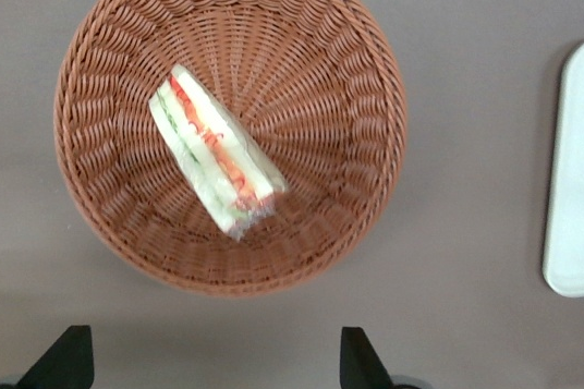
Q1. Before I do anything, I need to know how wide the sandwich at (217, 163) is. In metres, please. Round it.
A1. I'd estimate 0.05 m.

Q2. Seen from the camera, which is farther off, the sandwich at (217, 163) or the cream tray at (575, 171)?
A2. That would be the cream tray.

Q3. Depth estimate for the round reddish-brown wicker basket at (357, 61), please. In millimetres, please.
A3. Estimated at 349 mm.

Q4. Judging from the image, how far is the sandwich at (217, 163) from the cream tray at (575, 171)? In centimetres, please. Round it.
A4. They're about 37 cm apart.

